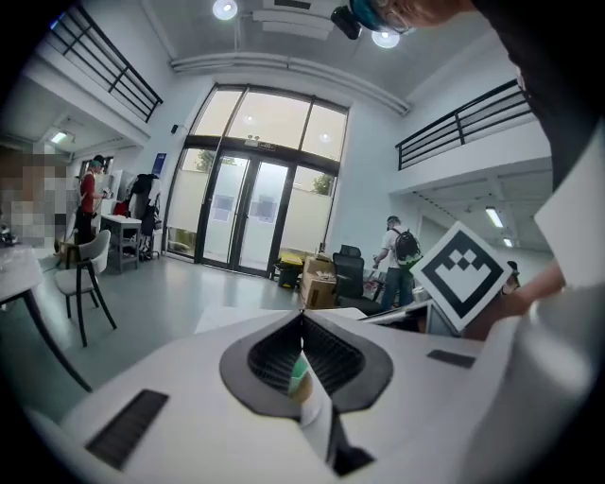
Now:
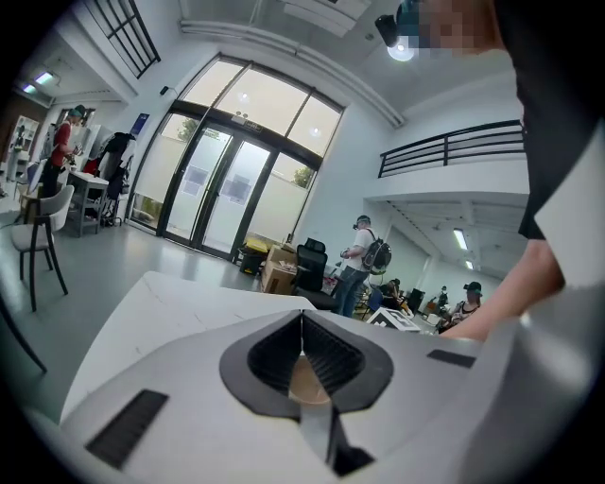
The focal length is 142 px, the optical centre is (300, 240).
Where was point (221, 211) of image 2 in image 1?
[252, 231]
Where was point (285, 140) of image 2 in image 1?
[299, 153]
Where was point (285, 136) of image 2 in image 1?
[299, 149]
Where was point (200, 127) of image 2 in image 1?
[218, 156]
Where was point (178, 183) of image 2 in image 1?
[207, 212]
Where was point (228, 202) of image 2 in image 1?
[257, 222]
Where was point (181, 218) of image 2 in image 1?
[216, 244]
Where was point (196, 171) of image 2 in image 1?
[222, 198]
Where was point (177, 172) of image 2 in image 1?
[204, 202]
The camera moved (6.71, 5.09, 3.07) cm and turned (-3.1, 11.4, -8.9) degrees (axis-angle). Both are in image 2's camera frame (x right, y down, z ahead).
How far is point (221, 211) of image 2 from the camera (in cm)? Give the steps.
Same point in image 1: (252, 231)
Lens distortion: too large to triangulate
Depth: about 248.4 cm
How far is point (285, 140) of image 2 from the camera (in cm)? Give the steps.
Same point in image 1: (299, 153)
Lens distortion: too large to triangulate
Depth: about 254.7 cm
